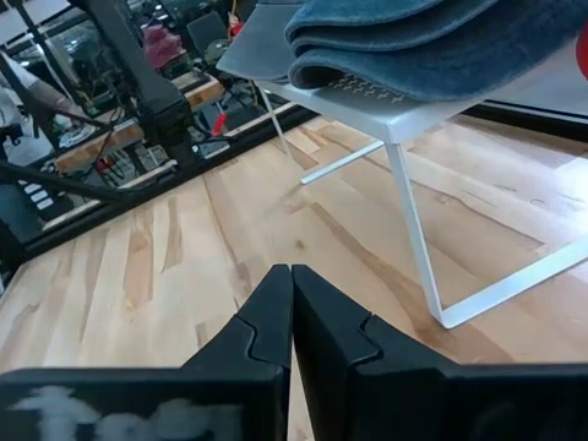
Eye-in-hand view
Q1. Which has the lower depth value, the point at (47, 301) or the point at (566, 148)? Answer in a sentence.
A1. Between the point at (47, 301) and the point at (566, 148), the one closer to the camera is the point at (566, 148).

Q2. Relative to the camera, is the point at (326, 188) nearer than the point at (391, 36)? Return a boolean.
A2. false

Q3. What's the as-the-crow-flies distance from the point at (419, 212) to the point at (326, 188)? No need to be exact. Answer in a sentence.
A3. Taking depth into account, the point at (419, 212) and the point at (326, 188) are 0.15 meters apart.

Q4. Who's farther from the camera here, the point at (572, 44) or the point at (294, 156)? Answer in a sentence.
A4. Of the pair the point at (572, 44) and the point at (294, 156), the one farther out is the point at (294, 156).

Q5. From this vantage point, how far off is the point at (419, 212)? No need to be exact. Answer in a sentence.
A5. In camera coordinates, the point at (419, 212) has a depth of 0.40 meters.

